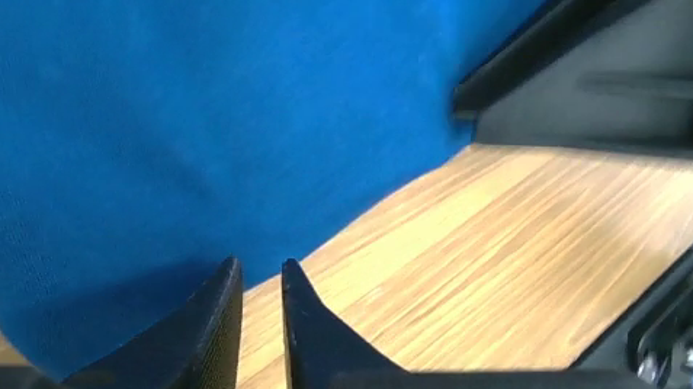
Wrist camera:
Still short of the cloth at (138, 64) after the jaws advance 10 millimeters straight ahead? Answer in JSON.
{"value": true}
left or right of the gripper, the cloth at (138, 64)? Answer in JSON.
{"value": "left"}
